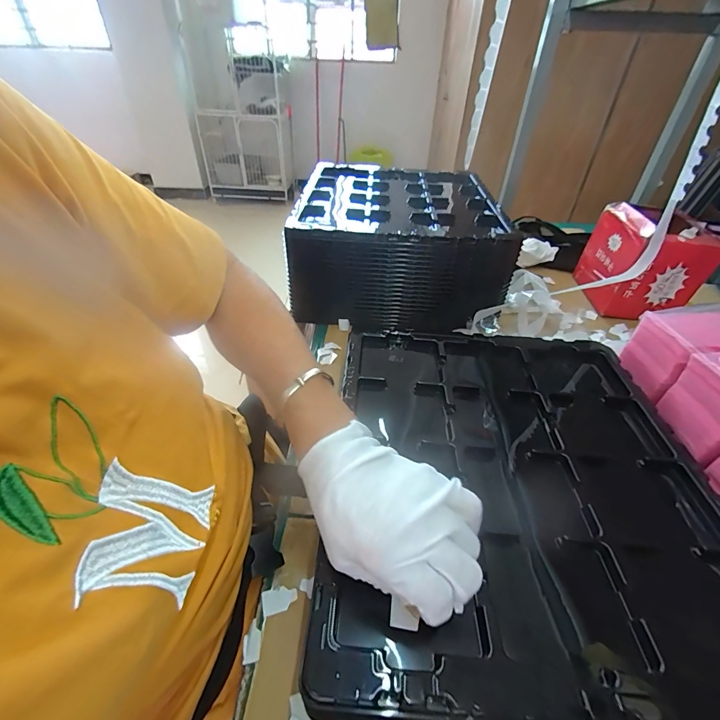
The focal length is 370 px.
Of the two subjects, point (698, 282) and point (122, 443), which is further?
point (698, 282)

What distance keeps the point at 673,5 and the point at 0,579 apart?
3.412 ft

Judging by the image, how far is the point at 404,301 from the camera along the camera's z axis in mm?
577

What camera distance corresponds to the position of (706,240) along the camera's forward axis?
522 millimetres

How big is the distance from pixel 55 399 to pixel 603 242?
741 millimetres

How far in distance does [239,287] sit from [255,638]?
276mm

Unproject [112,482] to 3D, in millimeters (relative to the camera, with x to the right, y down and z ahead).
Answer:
(-127, 63, 189)

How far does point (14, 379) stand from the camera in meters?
0.156

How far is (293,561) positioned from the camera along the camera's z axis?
31.5 centimetres

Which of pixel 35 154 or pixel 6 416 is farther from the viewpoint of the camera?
pixel 35 154

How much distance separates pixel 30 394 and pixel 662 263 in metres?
0.712

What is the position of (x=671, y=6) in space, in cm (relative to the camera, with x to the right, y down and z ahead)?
(51.8, -58.8, 61.0)

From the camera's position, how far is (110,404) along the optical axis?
0.622ft

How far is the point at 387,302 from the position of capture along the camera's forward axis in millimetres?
570

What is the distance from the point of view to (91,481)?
0.180 metres

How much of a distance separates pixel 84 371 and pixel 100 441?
0.121ft

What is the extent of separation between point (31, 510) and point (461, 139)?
2813 millimetres

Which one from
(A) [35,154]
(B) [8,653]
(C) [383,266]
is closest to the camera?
(B) [8,653]

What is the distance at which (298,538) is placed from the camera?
0.329 meters

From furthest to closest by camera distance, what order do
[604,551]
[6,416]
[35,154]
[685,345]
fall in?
1. [685,345]
2. [604,551]
3. [35,154]
4. [6,416]

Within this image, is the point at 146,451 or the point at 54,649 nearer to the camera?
the point at 54,649

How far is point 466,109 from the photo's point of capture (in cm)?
221.8

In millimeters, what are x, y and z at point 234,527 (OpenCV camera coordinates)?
(-92, 123, 268)
